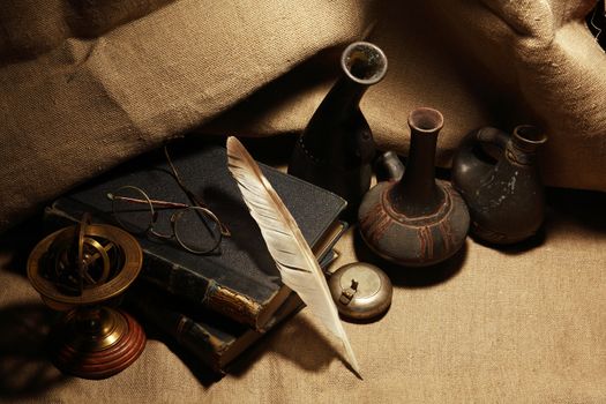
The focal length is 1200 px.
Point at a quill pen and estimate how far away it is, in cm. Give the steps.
Pixel: (285, 242)
Opposite edges: (227, 139), (359, 374)
Apparent size = √((359 − 227)² + (374 − 139)²) = 270 px
Physical size ≈ 23.9 cm
Distance = focal length × physical size ÷ apparent size = 1200 × 23.9 ÷ 270 = 106.2 cm
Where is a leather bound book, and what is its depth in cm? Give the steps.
Pixel: (240, 252)
Opposite edges: (62, 196), (321, 259)
Apparent size = √((321 − 62)² + (259 − 196)²) = 267 px
Physical size ≈ 24.6 cm
Distance = focal length × physical size ÷ apparent size = 1200 × 24.6 ÷ 267 = 110.6 cm
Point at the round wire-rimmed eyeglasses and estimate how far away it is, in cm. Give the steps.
Pixel: (181, 219)
Opposite edges: (107, 195), (229, 236)
Apparent size = √((229 − 107)² + (236 − 195)²) = 129 px
Physical size ≈ 11.8 cm
Distance = focal length × physical size ÷ apparent size = 1200 × 11.8 ÷ 129 = 109.8 cm
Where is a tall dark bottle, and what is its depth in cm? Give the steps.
Pixel: (342, 129)
Opposite edges: (328, 189), (365, 42)
Apparent size = √((365 − 328)² + (189 − 42)²) = 152 px
Physical size ≈ 14.4 cm
Distance = focal length × physical size ÷ apparent size = 1200 × 14.4 ÷ 152 = 113.7 cm
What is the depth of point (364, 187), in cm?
118.8
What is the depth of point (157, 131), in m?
1.147
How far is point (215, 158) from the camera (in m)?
1.179
